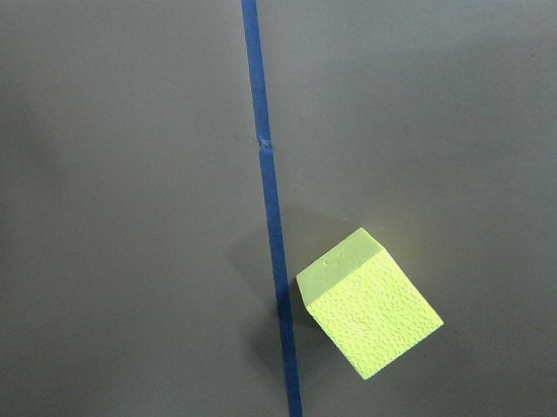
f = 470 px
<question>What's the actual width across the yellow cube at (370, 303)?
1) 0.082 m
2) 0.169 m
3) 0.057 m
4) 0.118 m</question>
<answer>1</answer>
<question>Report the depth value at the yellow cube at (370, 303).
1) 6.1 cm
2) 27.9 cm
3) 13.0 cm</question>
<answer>2</answer>
